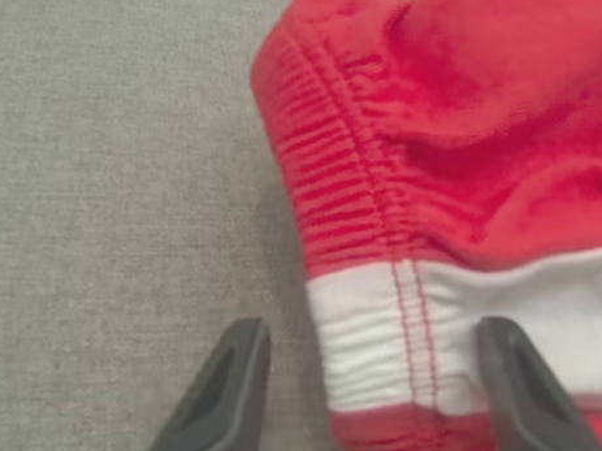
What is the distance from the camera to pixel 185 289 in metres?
0.143

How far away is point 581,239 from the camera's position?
0.325 feet

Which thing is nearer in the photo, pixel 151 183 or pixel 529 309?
pixel 529 309

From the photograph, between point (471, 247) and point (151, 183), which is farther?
point (151, 183)

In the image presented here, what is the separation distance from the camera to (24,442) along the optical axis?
0.378 ft

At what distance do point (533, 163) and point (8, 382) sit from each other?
4.09 inches

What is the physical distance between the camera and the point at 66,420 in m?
0.119

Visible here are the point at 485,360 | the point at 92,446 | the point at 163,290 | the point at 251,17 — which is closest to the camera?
the point at 485,360

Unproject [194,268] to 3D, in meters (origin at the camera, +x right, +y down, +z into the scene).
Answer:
(-0.023, 0.010, 0.147)

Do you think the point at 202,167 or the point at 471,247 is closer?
the point at 471,247

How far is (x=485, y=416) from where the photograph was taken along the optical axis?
100mm

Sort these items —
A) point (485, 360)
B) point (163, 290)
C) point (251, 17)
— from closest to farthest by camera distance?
point (485, 360) → point (163, 290) → point (251, 17)

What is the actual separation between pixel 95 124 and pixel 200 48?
2.04 inches

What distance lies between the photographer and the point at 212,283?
144 millimetres

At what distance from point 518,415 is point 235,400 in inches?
1.48

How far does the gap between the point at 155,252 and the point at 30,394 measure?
0.134ft

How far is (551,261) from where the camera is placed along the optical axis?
9.8 cm

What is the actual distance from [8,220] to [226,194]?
4.9 centimetres

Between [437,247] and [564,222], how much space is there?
23 mm

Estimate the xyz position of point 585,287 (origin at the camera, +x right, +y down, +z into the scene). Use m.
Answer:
(0.047, 0.010, 0.100)

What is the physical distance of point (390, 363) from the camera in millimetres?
101

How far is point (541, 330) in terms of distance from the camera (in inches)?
3.99

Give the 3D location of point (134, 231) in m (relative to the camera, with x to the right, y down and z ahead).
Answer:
(-0.037, 0.002, 0.153)
